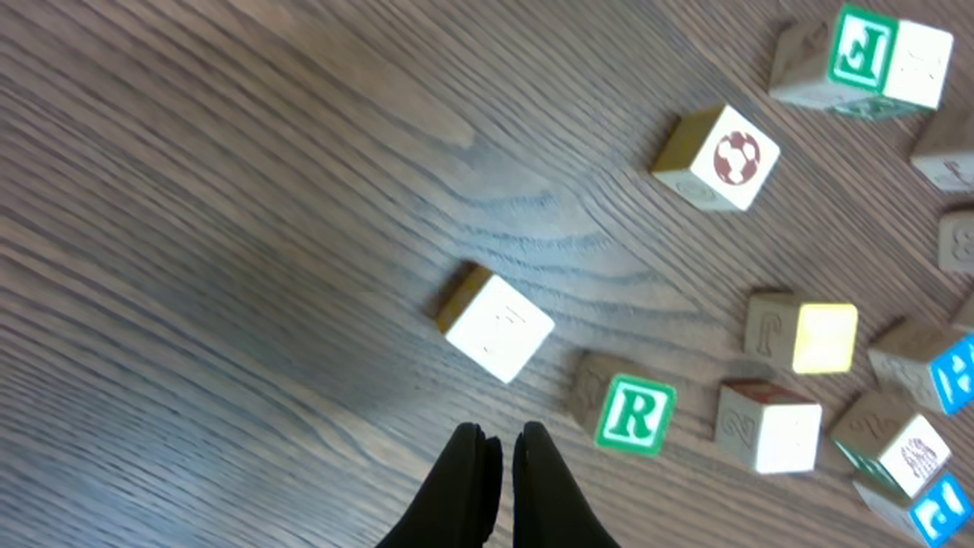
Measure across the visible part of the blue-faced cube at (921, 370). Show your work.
Physical size ≈ 3.7 cm
Endpoints: (915, 399), (932, 326)
Size in pixels = √((932 − 915)² + (399 − 326)²) = 75 px
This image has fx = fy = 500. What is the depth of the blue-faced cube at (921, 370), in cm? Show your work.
Depth = focal length × physical size ÷ size in pixels = 500 × 3.7 ÷ 75 = 24.7 cm
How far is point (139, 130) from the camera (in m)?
0.171
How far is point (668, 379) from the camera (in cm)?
23.2
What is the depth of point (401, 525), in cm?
5.9
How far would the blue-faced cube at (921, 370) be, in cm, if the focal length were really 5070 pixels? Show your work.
Depth = focal length × physical size ÷ size in pixels = 5070 × 3.7 ÷ 75 = 250.1 cm
